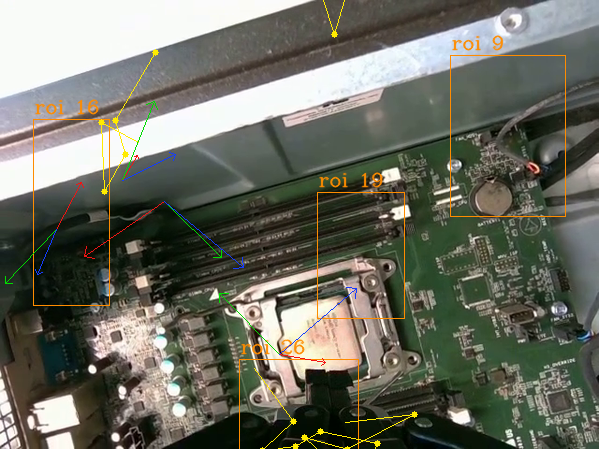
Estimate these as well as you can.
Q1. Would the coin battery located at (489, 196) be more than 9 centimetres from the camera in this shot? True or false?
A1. true

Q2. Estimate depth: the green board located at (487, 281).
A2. Roughly 21.1 centimetres from the viewpoint.

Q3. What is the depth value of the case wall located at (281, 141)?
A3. About 13.0 centimetres.

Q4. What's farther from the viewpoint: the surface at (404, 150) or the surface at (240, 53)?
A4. Probably the surface at (404, 150).

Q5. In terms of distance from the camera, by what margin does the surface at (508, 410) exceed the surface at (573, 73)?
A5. About 6.1 centimetres.

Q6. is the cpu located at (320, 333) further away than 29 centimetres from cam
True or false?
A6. false

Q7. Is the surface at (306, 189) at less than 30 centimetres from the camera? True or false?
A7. true

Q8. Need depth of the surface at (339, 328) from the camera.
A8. I'd estimate 20.8 centimetres.

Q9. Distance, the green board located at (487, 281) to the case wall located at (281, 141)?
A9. 15.3 centimetres or so.

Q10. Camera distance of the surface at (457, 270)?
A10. Somewhere near 21.2 centimetres.

